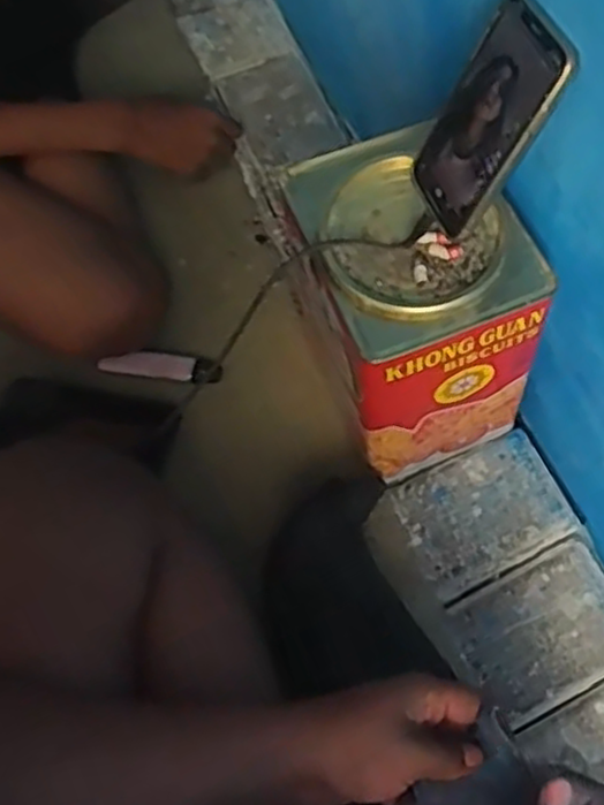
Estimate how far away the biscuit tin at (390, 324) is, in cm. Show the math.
Endpoints: (376, 137), (488, 438)
True size ≈ 25.3 cm
Size in pixels = √((488 - 376)² + (438 - 137)²) = 321 px
Focal length ≈ 850 px
Depth = focal length · true size / size in pixels = 850 · 25.3 / 321 = 67.0 cm
